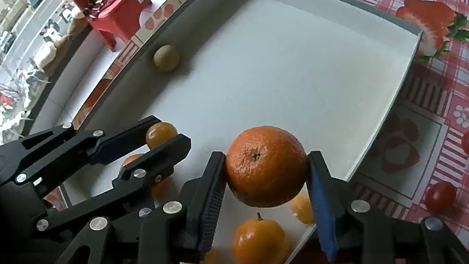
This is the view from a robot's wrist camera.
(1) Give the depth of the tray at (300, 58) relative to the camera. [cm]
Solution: I'd estimate 21.5 centimeters.
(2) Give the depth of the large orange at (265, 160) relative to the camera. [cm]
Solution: I'd estimate 10.2 centimeters.
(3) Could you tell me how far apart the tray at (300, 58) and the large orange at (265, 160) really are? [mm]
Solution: About 131 millimeters, straight-line.
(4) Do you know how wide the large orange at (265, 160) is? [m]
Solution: About 0.035 meters.
